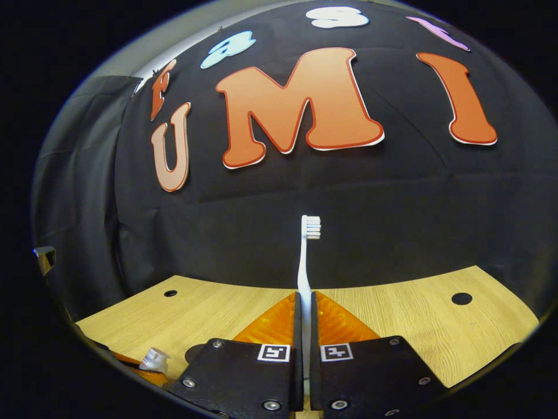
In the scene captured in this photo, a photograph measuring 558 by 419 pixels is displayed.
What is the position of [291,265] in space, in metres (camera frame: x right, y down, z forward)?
(0.028, 0.153, 0.439)

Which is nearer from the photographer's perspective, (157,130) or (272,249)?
(272,249)

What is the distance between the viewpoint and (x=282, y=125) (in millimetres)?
339

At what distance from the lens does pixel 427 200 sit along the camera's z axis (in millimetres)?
275

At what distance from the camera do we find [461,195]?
23.7cm

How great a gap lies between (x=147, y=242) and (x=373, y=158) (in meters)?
0.853

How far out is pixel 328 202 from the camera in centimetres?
35.5

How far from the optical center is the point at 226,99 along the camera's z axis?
14.62 inches

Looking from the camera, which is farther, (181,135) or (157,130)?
(157,130)

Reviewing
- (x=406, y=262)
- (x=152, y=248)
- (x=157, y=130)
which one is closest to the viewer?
(x=406, y=262)

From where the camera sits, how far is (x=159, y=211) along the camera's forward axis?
63.9cm

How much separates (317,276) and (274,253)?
124mm

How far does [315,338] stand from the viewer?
0.073m

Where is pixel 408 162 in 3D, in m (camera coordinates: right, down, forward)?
(0.231, -0.101, 0.270)

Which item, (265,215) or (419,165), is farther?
(265,215)

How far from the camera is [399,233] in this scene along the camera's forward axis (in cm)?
31.7

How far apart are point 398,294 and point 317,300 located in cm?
34.4

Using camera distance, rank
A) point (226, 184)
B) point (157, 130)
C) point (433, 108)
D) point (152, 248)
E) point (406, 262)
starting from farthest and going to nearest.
1. point (152, 248)
2. point (157, 130)
3. point (226, 184)
4. point (406, 262)
5. point (433, 108)

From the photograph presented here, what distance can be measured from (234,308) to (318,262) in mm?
257

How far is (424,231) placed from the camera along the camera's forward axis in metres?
0.294

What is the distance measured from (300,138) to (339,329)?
345mm

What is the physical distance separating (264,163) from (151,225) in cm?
60.4

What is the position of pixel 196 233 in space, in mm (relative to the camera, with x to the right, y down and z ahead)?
(-258, 80, 541)
